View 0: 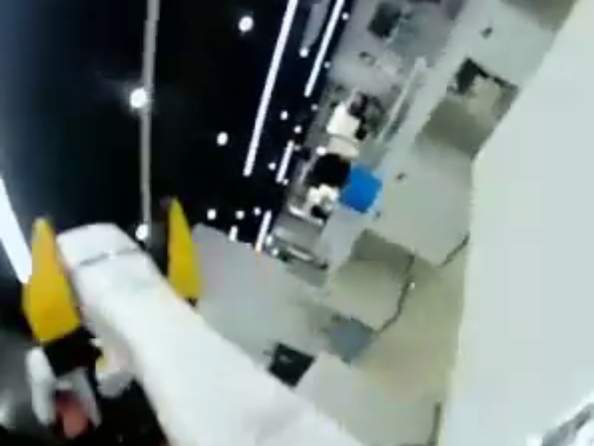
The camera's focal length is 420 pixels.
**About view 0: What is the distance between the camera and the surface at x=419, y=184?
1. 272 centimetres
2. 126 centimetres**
1

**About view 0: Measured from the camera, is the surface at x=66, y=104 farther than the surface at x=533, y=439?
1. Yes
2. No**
1

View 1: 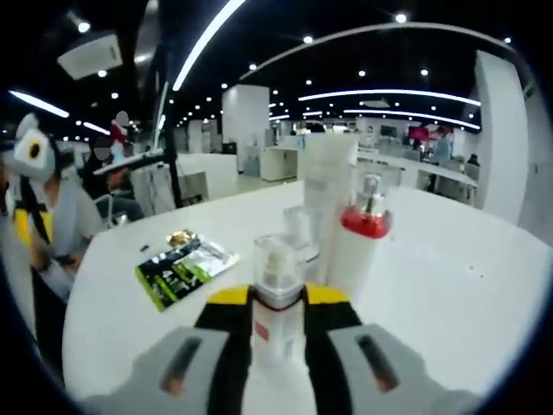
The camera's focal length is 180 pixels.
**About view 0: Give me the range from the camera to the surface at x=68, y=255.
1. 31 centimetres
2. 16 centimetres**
2

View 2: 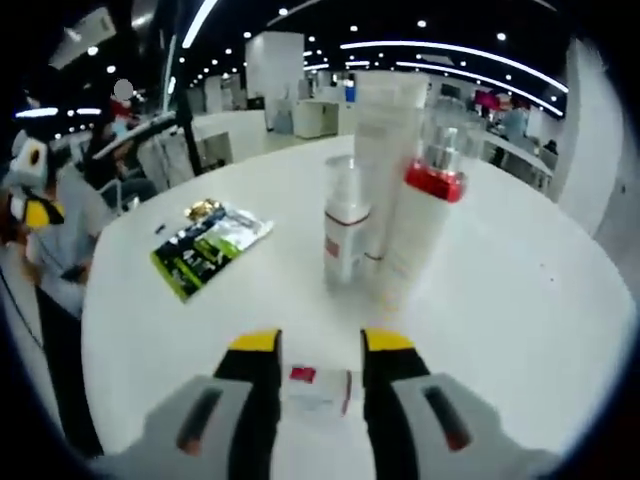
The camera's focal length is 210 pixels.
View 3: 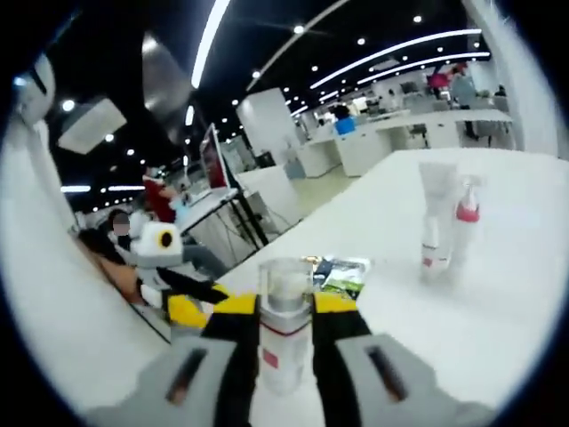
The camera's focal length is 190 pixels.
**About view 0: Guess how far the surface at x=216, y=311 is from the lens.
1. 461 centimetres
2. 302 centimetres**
1

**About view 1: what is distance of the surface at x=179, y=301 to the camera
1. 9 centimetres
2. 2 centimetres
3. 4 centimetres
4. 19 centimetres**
4

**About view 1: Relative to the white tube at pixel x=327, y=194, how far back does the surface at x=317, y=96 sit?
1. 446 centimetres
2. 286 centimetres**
1

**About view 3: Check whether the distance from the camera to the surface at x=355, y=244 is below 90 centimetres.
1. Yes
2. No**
1

